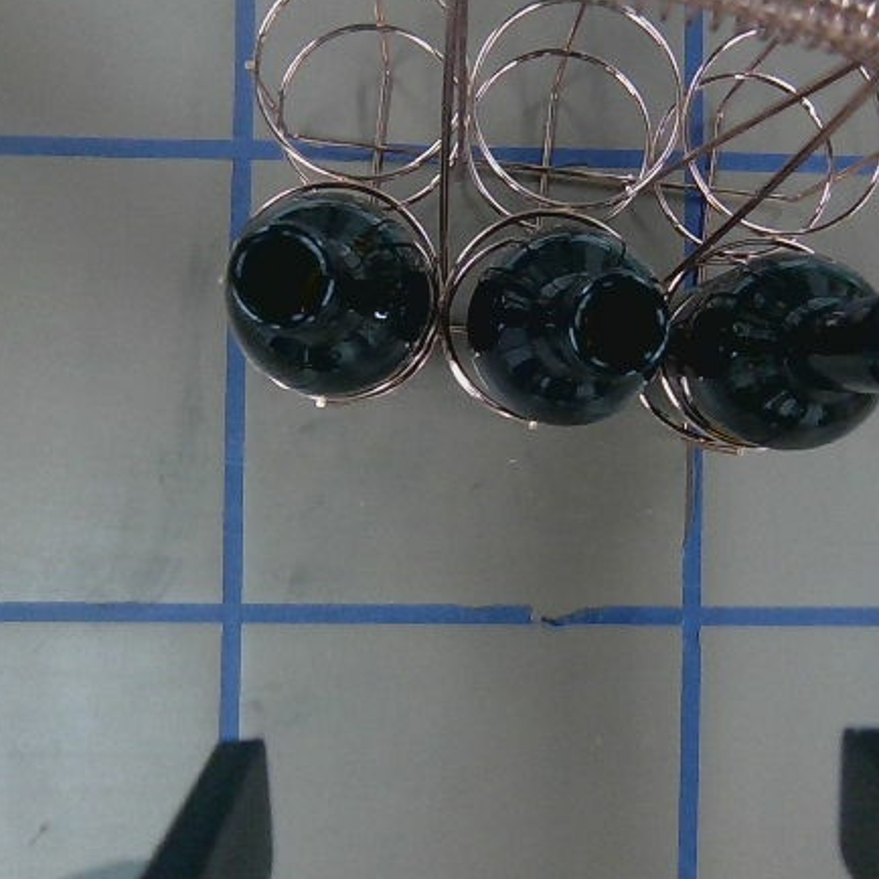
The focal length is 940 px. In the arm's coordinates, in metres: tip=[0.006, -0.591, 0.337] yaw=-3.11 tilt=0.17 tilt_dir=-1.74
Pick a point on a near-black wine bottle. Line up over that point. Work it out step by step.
Near-black wine bottle: at (333, 302)
Spot straight below the gripper: (483, 567)
Gap right in the image ≈ -0.044 m
Gap up in the image ≈ 0.091 m
Image right, in the arm's axes = (cos(yaw), sin(yaw)) = (cos(-3.11), sin(-3.11)) = (-1.000, -0.032)
Image up, in the arm's axes = (-sin(yaw), cos(yaw)) = (0.032, -1.000)
Move = gap right · image right + gap up · image up = -0.044 · (-1.000, -0.032) + 0.091 · (0.032, -1.000) = (0.047, -0.090) m
New position = tip + move = (0.006, -0.591) + (0.047, -0.090) = (0.053, -0.681) m
Length of the move = √(0.047² + (-0.090)²) = 0.102 m
Lined up before the move (within 0.02 m)? 0.102 ≥ 0.02, so no
